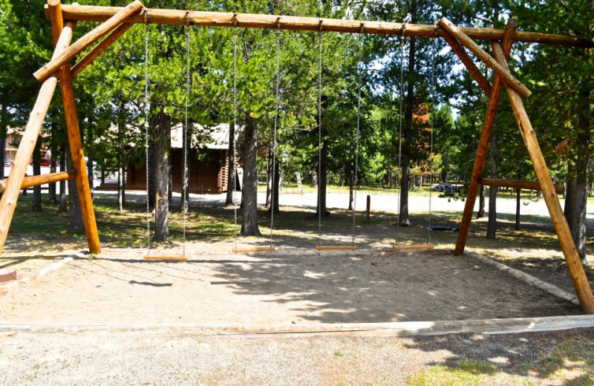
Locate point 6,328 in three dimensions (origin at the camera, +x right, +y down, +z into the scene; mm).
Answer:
(-2964, 1382, 4602)

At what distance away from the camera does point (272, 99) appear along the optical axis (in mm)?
10352

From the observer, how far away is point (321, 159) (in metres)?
17.2

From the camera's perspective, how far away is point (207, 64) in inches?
376

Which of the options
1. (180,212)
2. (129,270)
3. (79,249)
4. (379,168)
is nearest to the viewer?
(129,270)

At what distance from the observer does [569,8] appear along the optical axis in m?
8.66

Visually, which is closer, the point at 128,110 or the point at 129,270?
the point at 129,270

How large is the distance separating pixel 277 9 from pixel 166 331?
378 inches

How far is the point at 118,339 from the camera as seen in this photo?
448 centimetres

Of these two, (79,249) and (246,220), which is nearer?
(79,249)

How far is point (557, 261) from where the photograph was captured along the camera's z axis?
31.1ft

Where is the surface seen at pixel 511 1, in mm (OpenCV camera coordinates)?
(4927, -4399, 10344)

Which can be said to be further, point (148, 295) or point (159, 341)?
point (148, 295)

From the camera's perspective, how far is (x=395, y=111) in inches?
645

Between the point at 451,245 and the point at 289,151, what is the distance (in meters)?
5.60

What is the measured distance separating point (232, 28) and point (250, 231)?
18.4 feet

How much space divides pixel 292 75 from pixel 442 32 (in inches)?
188

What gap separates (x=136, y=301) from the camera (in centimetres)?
575

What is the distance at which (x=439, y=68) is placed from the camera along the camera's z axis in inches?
592

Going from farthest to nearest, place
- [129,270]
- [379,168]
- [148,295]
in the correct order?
[379,168]
[129,270]
[148,295]

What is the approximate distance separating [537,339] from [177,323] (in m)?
3.81

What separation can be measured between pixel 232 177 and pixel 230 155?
4.14 feet

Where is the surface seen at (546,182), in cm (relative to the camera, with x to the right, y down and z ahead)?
(330, -13, 597)
